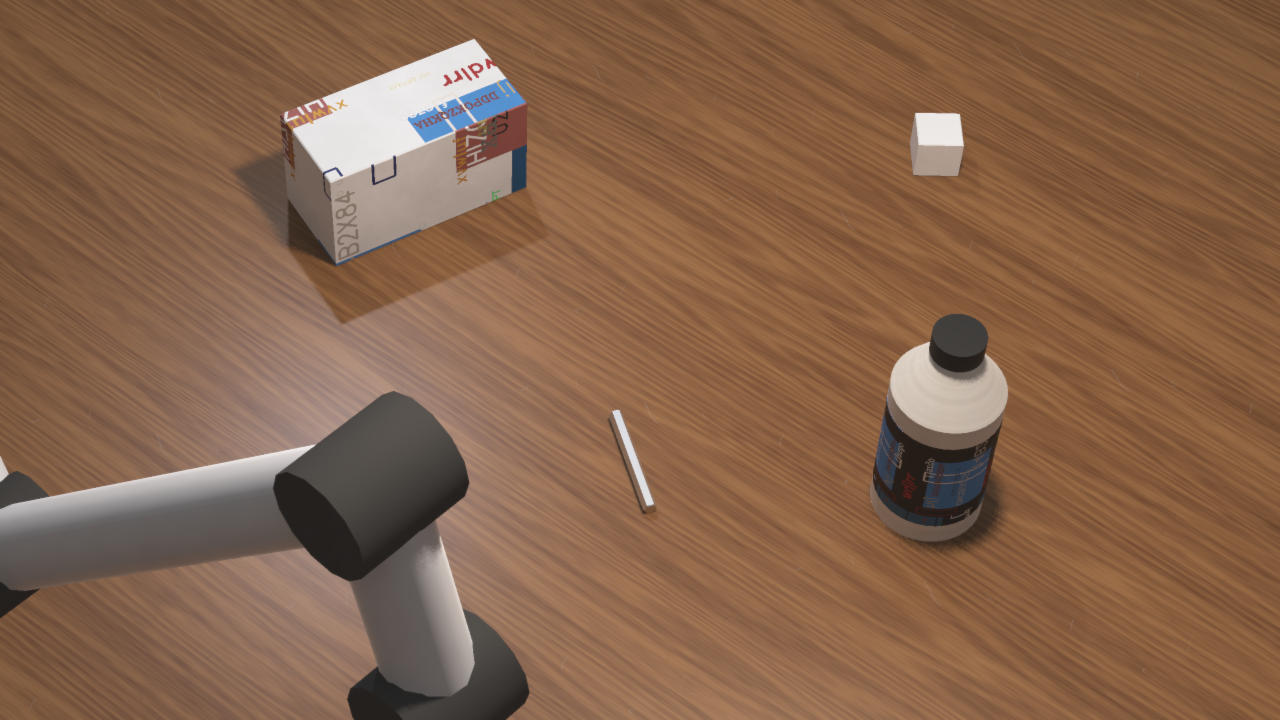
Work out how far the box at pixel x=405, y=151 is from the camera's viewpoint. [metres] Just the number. 1.5
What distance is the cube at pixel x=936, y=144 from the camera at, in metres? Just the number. 1.6
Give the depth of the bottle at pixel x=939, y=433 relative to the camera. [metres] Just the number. 1.4
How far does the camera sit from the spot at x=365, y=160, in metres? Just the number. 1.5
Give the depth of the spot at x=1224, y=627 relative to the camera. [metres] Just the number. 1.4
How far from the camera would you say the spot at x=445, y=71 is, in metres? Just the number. 1.6
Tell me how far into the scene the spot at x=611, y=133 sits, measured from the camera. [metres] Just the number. 1.7
